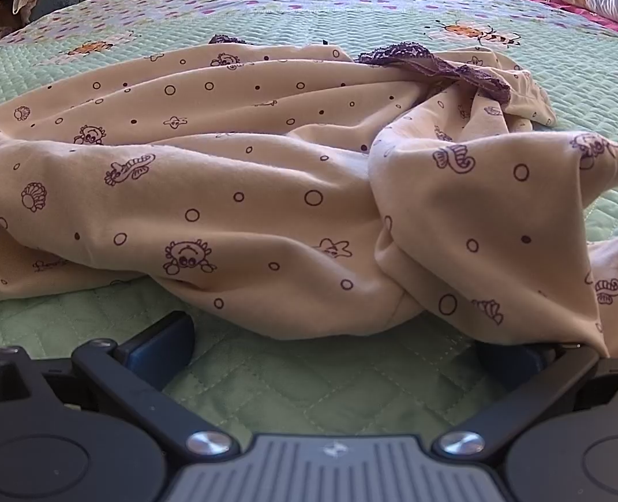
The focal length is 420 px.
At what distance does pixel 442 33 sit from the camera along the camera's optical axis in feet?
1.677

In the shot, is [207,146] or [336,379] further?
[207,146]

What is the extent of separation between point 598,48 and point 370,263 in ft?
2.204

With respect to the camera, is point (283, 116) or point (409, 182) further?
point (283, 116)

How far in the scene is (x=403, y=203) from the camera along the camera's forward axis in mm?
109

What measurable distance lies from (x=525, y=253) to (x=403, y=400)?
5.9 centimetres

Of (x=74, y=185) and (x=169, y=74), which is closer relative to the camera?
(x=74, y=185)

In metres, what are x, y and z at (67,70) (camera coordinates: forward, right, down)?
(0.417, -0.290, -0.204)

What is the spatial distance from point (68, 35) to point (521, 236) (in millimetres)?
968

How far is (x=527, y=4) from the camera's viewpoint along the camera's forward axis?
0.908 meters

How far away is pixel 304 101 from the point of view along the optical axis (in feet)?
0.645

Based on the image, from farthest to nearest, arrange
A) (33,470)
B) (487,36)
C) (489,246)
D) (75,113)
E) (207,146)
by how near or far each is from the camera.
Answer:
(487,36) > (75,113) > (207,146) > (489,246) > (33,470)

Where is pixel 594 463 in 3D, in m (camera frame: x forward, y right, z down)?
(0.045, 0.039, 0.031)

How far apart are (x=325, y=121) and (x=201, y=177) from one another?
8.5 centimetres

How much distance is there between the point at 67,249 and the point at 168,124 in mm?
88

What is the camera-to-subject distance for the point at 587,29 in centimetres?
69.0

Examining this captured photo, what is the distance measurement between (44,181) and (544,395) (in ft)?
0.520

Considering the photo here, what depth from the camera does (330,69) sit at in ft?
0.678

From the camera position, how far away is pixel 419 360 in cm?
13.7

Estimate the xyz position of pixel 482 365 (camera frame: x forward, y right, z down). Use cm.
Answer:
(12.9, 5.6, 3.8)

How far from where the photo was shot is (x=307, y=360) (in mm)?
138

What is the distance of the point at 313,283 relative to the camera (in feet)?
0.385

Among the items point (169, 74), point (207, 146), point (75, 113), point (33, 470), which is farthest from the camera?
point (169, 74)
